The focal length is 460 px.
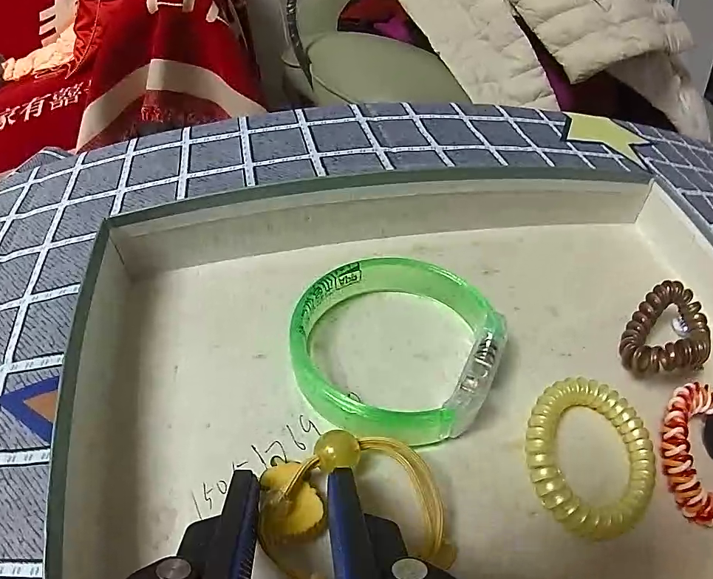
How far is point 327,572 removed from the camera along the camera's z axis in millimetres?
106

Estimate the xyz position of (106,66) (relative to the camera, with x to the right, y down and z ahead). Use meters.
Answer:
(-0.390, -0.392, 0.610)

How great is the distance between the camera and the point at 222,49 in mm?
668

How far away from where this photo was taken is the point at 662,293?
0.559ft

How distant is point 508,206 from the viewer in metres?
0.216

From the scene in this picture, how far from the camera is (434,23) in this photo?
22.84 inches

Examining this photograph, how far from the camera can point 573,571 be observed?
108 millimetres

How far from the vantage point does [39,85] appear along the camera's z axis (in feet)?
2.412

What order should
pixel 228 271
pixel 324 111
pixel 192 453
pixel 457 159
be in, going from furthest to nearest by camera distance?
1. pixel 324 111
2. pixel 457 159
3. pixel 228 271
4. pixel 192 453

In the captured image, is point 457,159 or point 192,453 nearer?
point 192,453

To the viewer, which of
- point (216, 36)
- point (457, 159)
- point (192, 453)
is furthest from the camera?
point (216, 36)

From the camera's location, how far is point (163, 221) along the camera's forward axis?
0.576ft

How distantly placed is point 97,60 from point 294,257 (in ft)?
2.234

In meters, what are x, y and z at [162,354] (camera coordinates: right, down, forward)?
(-0.072, 0.023, 0.158)

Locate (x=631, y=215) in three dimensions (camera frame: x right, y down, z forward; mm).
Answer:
(167, -51, 240)

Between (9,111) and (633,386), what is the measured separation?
103.0 cm

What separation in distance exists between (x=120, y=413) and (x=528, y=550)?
0.140 m

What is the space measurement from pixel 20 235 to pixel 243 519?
0.237 m

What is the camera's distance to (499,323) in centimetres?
15.6

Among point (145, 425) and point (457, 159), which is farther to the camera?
point (457, 159)

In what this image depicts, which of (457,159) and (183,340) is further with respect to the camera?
(457,159)

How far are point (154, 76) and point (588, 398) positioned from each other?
75.0cm
